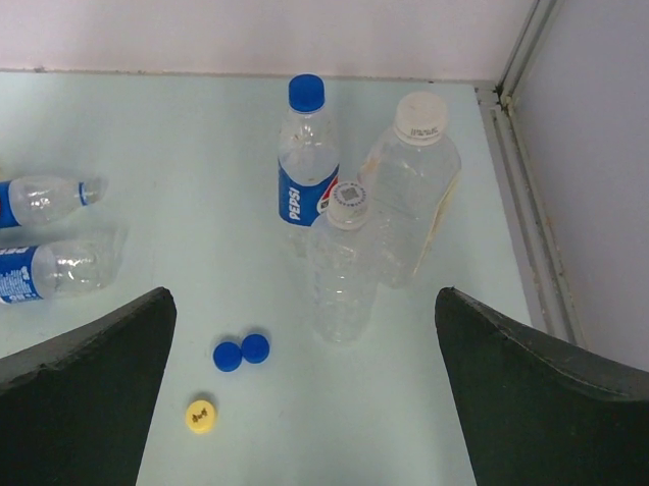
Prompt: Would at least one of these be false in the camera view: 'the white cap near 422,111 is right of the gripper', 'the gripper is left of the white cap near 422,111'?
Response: No

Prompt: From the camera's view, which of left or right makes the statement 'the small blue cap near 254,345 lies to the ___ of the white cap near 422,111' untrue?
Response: Right

